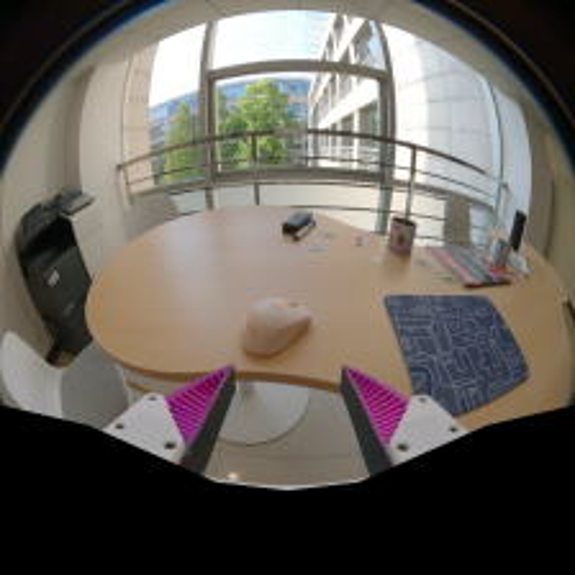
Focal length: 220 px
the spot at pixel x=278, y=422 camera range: 86.6 cm
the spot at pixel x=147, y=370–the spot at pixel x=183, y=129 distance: 202.9 cm
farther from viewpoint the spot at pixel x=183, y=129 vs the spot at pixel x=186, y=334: the spot at pixel x=183, y=129
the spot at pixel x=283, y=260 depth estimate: 50.3 cm
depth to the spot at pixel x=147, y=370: 26.1 cm
